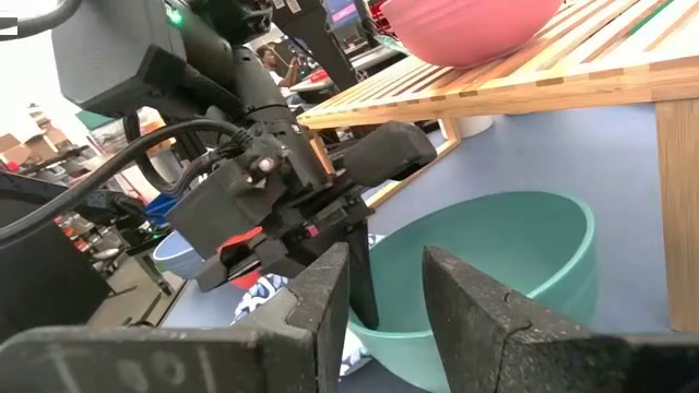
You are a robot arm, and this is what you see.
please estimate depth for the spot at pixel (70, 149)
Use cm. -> Approximately 290 centimeters.
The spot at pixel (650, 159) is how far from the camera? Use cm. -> That's 37 centimeters.
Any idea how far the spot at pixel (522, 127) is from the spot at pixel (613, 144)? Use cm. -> Approximately 17 centimeters.
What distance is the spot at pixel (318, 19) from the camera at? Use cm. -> I'd say 51 centimeters.
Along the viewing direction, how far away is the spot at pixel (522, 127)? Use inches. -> I'd estimate 23 inches.
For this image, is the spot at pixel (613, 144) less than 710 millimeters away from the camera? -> Yes
